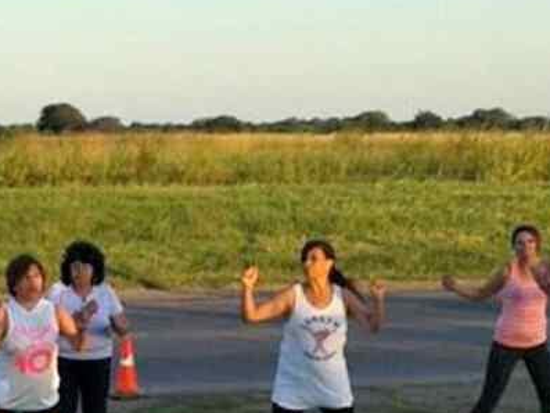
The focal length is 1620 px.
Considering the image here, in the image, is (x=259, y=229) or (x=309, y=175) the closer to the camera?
(x=259, y=229)

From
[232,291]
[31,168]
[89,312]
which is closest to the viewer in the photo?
[89,312]

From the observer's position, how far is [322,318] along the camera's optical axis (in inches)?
333

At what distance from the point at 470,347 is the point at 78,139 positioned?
2000cm

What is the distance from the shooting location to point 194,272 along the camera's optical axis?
2143cm

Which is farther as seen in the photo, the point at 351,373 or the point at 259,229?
the point at 259,229

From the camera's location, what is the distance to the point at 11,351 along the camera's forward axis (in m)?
8.06

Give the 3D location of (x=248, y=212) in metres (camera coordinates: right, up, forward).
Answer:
(-0.42, -0.10, 25.72)

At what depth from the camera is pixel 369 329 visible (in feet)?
28.9

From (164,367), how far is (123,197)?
1326 cm

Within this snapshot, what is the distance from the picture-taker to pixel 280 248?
2332 cm

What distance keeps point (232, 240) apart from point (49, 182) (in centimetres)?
897

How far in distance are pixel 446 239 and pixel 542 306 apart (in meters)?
14.2

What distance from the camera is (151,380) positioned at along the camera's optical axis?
13449mm

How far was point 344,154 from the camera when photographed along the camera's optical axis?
118 feet

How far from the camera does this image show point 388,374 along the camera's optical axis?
45.6 feet

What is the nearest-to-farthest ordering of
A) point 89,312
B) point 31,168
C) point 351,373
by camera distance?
point 89,312 → point 351,373 → point 31,168

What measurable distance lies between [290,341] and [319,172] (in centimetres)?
2603

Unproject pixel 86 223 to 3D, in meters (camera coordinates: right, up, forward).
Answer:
(-2.84, -0.26, 24.27)

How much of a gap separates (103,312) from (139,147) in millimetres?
23861

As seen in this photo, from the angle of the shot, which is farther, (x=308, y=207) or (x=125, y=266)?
(x=308, y=207)

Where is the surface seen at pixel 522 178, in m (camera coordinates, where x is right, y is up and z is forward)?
(5.30, 0.60, 35.07)

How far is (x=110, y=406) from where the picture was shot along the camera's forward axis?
11980 millimetres
